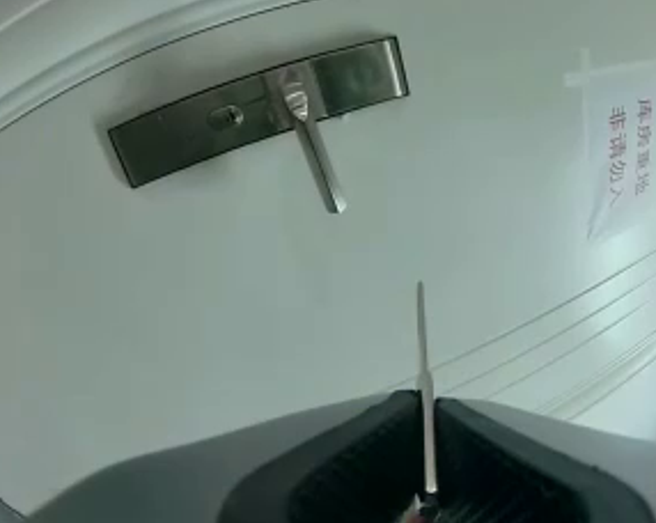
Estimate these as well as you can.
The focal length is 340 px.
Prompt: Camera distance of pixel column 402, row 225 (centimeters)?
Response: About 41cm.

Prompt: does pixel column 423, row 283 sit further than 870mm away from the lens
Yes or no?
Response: No.

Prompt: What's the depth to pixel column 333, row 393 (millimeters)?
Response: About 513mm.

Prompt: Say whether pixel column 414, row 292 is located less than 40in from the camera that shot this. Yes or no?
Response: Yes.

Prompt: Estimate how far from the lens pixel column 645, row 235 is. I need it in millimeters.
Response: About 499mm.

